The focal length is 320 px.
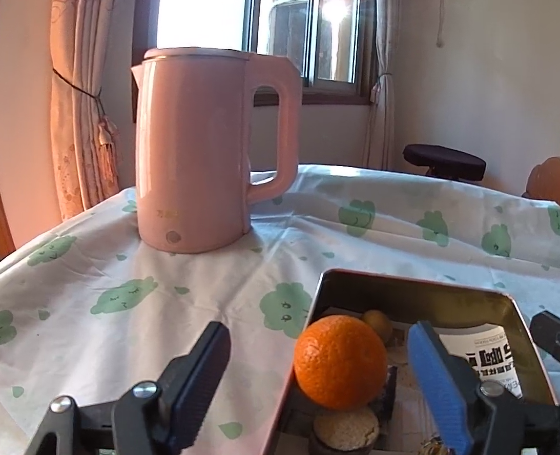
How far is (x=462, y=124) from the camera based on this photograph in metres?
2.051

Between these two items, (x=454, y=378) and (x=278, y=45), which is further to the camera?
(x=278, y=45)

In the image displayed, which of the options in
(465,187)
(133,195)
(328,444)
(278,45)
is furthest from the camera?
(278,45)

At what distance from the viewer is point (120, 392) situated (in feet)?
0.540

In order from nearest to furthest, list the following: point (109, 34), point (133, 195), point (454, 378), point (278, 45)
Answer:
point (454, 378), point (133, 195), point (109, 34), point (278, 45)

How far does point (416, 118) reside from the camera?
225.9 cm

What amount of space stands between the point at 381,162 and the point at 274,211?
81.03 inches

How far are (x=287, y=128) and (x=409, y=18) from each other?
253.2 centimetres

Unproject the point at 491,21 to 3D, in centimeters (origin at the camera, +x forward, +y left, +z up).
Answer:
(160.8, -154.1, 164.7)

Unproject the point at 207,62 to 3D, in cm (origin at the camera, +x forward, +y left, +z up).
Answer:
(26.8, 7.3, 15.9)

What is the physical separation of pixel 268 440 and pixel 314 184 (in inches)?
13.26

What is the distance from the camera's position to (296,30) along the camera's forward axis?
60.75 inches

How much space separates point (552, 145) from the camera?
1.631m

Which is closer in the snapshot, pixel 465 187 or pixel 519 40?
pixel 465 187

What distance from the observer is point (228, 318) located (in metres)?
0.237

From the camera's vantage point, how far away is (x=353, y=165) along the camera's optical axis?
223.4 centimetres

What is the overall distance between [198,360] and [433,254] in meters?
0.304

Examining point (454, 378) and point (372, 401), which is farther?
point (372, 401)

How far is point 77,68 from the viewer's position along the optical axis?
0.623m

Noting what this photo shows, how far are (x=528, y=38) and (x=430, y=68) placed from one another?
89.4 cm

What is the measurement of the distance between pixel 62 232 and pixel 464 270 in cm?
46.1

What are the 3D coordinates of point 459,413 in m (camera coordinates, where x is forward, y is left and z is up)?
(0.058, -0.043, -0.046)

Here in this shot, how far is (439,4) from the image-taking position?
5.910 feet
